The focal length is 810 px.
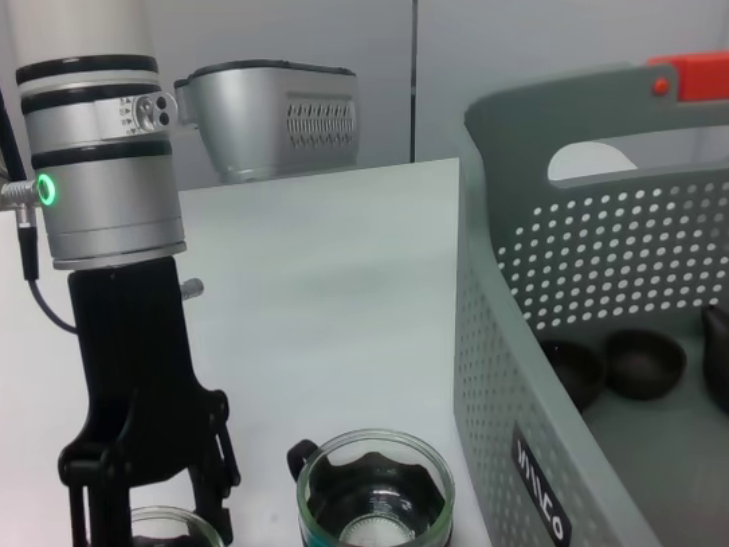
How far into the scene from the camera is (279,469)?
46.1 centimetres

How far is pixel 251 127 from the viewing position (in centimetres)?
33.1

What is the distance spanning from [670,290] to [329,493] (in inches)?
9.99

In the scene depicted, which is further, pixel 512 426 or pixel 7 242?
pixel 7 242

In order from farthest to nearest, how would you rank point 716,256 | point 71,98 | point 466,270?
point 716,256, point 466,270, point 71,98

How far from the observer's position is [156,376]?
339 mm

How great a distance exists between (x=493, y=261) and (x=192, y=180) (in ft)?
1.74

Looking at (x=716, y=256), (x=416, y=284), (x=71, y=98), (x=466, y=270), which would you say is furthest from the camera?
(x=416, y=284)

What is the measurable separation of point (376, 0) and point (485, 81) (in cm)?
14.2

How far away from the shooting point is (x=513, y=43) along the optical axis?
2.649 ft

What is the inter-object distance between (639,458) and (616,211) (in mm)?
141

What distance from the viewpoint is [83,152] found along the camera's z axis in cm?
32.1

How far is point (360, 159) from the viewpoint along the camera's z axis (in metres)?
0.85

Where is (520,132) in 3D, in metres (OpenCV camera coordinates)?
(0.080, -0.073, 0.421)

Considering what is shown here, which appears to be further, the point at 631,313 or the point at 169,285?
the point at 631,313

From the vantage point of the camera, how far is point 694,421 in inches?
19.06

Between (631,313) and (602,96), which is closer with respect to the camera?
(602,96)

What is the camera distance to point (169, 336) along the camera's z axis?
0.34m

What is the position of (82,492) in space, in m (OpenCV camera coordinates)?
(-0.116, 0.090, 0.336)

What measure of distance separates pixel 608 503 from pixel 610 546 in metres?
0.01

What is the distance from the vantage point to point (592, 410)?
1.625ft

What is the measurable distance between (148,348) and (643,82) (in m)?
0.29

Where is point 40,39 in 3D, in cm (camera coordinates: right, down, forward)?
(-12.5, -9.0, 31.6)
